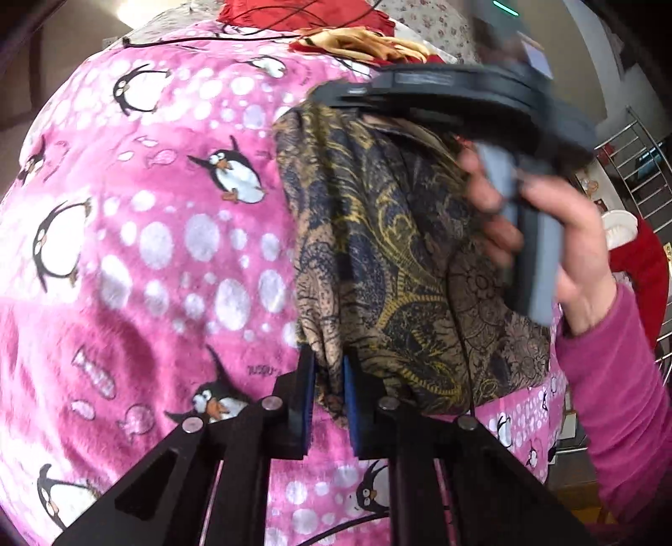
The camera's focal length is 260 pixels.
Q: Which lies at a shorter distance from the camera: the surface at 150,337 or the surface at 334,143? Format: JSON
A: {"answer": "surface at 150,337"}
Q: Which is further off, the surface at 171,186 or the surface at 426,260? Format: JSON
A: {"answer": "surface at 426,260"}
Q: distance camera the surface at 388,416
Report lengths in inches. Format: JSON
A: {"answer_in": 2.9}
Q: Between the surface at 174,233 and the surface at 448,453, what's closest to the camera? Format: JSON
A: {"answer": "surface at 448,453"}
